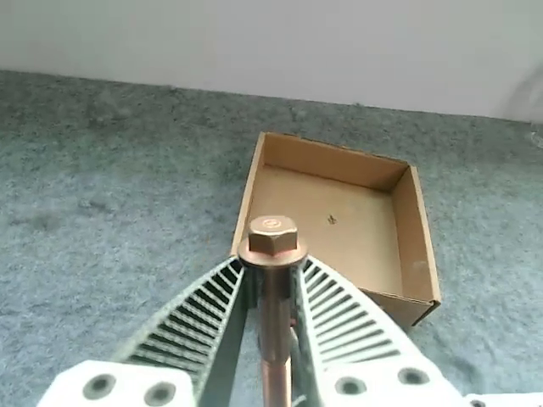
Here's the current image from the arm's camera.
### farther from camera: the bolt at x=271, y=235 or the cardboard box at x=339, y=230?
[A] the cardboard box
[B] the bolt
A

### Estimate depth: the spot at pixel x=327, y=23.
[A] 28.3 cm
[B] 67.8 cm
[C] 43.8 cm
C

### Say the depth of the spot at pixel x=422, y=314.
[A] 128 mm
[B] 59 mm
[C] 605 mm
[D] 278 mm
D

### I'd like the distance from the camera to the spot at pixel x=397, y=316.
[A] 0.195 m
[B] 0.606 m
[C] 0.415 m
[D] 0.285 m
D

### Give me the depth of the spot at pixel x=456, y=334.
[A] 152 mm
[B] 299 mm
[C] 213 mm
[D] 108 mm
B

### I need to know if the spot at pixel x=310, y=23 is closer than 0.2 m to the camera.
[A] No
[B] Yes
A

